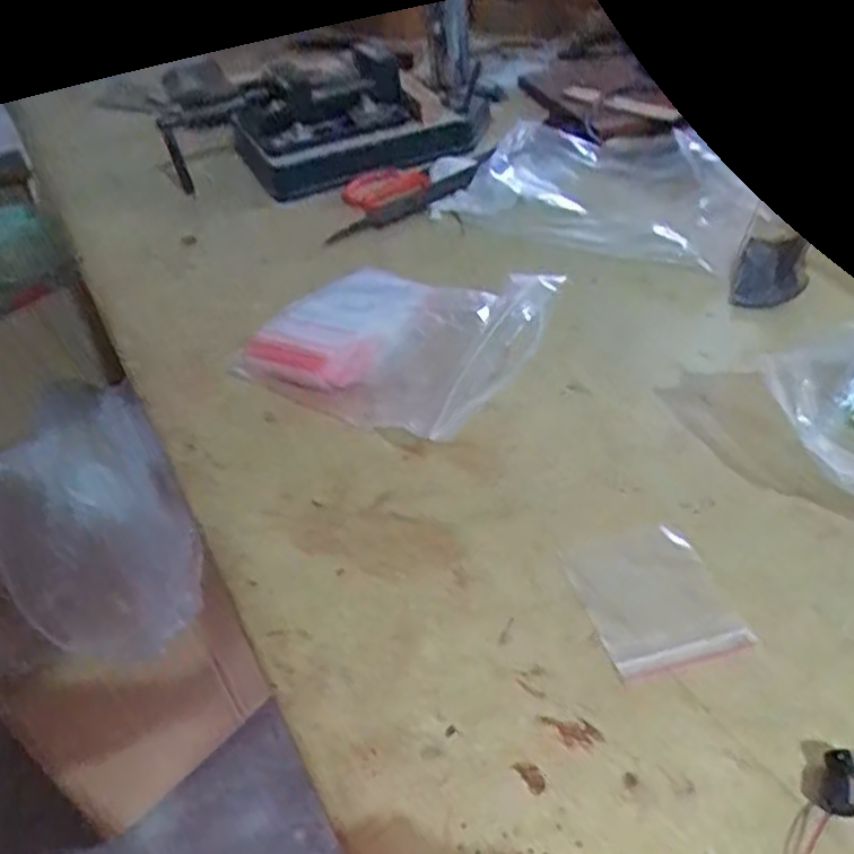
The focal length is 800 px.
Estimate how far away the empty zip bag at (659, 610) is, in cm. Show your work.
Edge pixels: (624, 531), (690, 662)
True size ≈ 6.8 cm
Apparent size = √((690 - 624)² + (662 - 531)²) = 147 px
Distance from the camera = focal length · true size / apparent size = 800 · 6.8 / 147 = 37.0 cm
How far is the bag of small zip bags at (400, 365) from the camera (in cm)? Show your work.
Edge pixels: (247, 342), (535, 352)
True size ≈ 18.6 cm
Apparent size = √((535 - 247)² + (352 - 342)²) = 288 px
Distance from the camera = focal length · true size / apparent size = 800 · 18.6 / 288 = 51.7 cm
